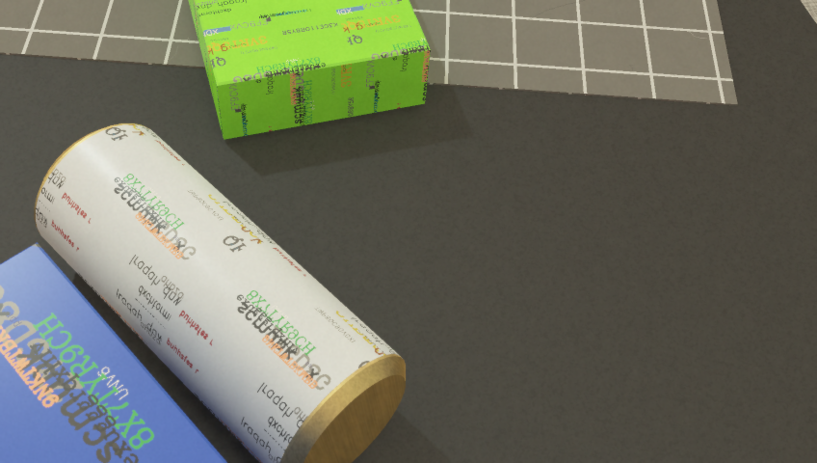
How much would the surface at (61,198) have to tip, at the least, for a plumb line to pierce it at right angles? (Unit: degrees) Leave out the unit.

45

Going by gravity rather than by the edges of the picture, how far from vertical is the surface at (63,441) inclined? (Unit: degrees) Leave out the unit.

90

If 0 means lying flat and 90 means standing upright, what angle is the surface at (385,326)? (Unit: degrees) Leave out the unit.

0

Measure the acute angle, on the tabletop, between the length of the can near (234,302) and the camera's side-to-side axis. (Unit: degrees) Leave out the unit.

45

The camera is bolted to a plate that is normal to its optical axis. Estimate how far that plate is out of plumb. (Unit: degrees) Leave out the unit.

54

